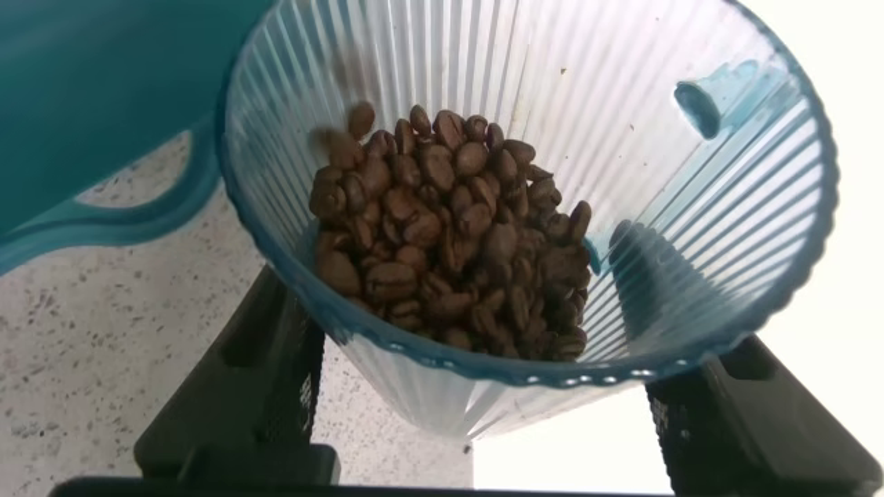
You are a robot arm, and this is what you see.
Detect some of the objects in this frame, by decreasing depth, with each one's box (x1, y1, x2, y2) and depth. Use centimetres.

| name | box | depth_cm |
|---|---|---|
| brown coffee bean | [464, 115, 488, 144] | 12.9 |
| brown coffee bean | [492, 150, 518, 185] | 12.8 |
| brown coffee bean | [348, 101, 376, 139] | 12.6 |
| brown coffee bean | [432, 110, 464, 152] | 12.5 |
| brown coffee bean | [454, 142, 488, 177] | 12.3 |
| brown coffee bean | [467, 177, 497, 217] | 12.1 |
| brown coffee bean | [449, 185, 474, 215] | 11.9 |
| brown coffee bean | [457, 204, 492, 239] | 11.7 |
| brown coffee bean | [483, 224, 518, 262] | 11.7 |
| brown coffee bean | [402, 211, 442, 248] | 11.3 |
| brown coffee bean | [395, 244, 428, 275] | 11.2 |
| brown coffee bean | [425, 293, 474, 323] | 10.9 |
| brown coffee bean | [365, 262, 417, 302] | 10.8 |
| brown coffee bean | [442, 327, 472, 352] | 10.8 |
| brown coffee bean | [316, 251, 361, 297] | 10.5 |

